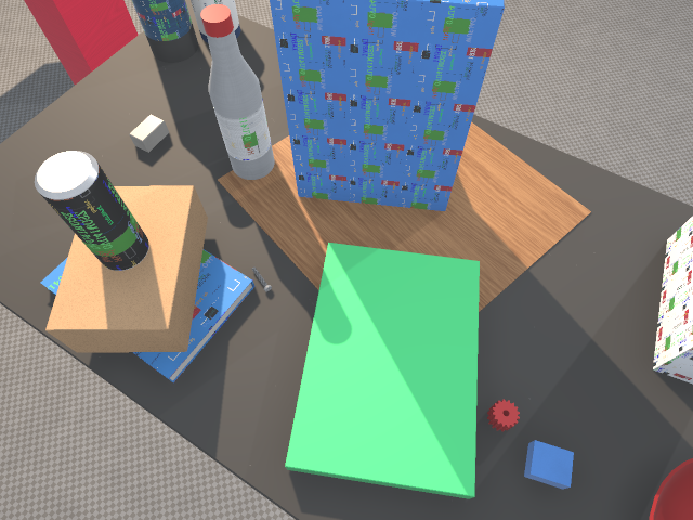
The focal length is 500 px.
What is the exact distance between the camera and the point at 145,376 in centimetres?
56.3

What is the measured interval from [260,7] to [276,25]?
2.201 m

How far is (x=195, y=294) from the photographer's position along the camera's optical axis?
0.589 metres

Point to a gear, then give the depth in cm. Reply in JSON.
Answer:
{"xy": [502, 415], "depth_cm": 51.7}

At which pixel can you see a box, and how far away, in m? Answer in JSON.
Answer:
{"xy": [141, 290], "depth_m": 0.519}

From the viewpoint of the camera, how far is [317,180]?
64.4 centimetres

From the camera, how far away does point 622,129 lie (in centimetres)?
199.5

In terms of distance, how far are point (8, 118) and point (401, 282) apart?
2.131m

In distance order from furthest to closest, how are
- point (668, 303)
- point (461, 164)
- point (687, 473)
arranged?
point (461, 164) > point (668, 303) > point (687, 473)

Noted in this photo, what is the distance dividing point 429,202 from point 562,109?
168.3cm

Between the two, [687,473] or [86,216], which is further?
[687,473]

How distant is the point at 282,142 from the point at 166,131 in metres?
0.171

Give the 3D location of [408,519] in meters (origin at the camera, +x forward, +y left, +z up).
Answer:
(0.491, -0.061, -0.254)

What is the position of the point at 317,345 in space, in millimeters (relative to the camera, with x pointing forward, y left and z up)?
(550, 31, -93)

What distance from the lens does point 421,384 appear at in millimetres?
528

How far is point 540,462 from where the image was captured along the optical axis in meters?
0.497

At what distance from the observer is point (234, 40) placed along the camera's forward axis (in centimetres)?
53.2

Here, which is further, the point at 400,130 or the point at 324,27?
the point at 400,130

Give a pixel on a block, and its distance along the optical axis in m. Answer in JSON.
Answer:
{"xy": [549, 465], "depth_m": 0.496}

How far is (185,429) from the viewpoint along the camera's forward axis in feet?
1.752
